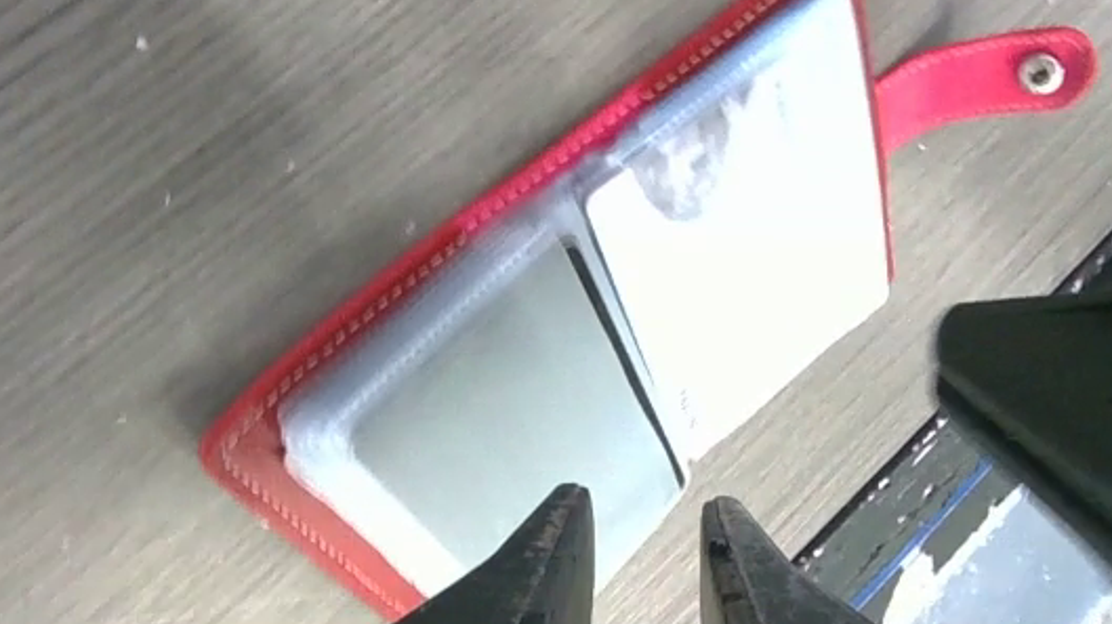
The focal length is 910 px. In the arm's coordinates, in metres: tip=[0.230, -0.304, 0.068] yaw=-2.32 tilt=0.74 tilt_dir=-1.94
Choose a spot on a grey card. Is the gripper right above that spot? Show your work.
Grey card: pixel (501, 408)
Where the gripper would land: (528, 411)
Gap right in the picture ≈ -0.006 m
Gap up in the picture ≈ 0.003 m
Picture right, in the arm's axes = (cos(yaw), sin(yaw)) = (cos(-2.32), sin(-2.32)) = (-0.681, -0.732)
Picture up, in the arm's axes = (-sin(yaw), cos(yaw)) = (0.732, -0.681)
Move = gap right × picture right + gap up × picture up = -0.006 × (-0.681, -0.732) + 0.003 × (0.732, -0.681) = (0.006, 0.002) m
Goal = tip + move = (0.230, -0.304) + (0.006, 0.002) = (0.236, -0.302) m
Length of the move = √(0.006² + 0.002²) = 0.006 m
Lined up (within 0.02 m)? 0.006 < 0.02, so yes
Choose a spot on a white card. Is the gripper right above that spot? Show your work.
White card: pixel (743, 251)
Where the gripper would land: (528, 411)
Gap right in the picture ≈ 0.063 m
Gap up in the picture ≈ 0.010 m
Picture right, in the arm's axes = (cos(yaw), sin(yaw)) = (cos(-2.32), sin(-2.32)) = (-0.681, -0.732)
Picture up, in the arm's axes = (-sin(yaw), cos(yaw)) = (0.732, -0.681)
Move = gap right × picture right + gap up × picture up = 0.063 × (-0.681, -0.732) + 0.010 × (0.732, -0.681) = (-0.036, -0.053) m
Goal = tip + move = (0.230, -0.304) + (-0.036, -0.053) = (0.194, -0.357) m
Length of the move = √((-0.036)² + (-0.053)²) = 0.064 m
Lined up (within 0.02 m)? 0.064 ≥ 0.02, so no
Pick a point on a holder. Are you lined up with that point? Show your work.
Holder: pixel (505, 225)
Where the gripper would land: (528, 411)
Gap right in the picture ≈ 0.005 m (as if seen from straight overhead; perspective puts the point's pixel left of the landing spot)
Gap up in the picture ≈ 0.033 m
Picture right, in the arm's axes = (cos(yaw), sin(yaw)) = (cos(-2.32), sin(-2.32)) = (-0.681, -0.732)
Picture up, in the arm's axes = (-sin(yaw), cos(yaw)) = (0.732, -0.681)
Move = gap right × picture right + gap up × picture up = 0.005 × (-0.681, -0.732) + 0.033 × (0.732, -0.681) = (0.021, -0.026) m
Goal = tip + move = (0.230, -0.304) + (0.021, -0.026) = (0.251, -0.330) m
Length of the move = √(0.021² + (-0.026)²) = 0.033 m
Lined up (within 0.02 m)? 0.033 ≥ 0.02, so no
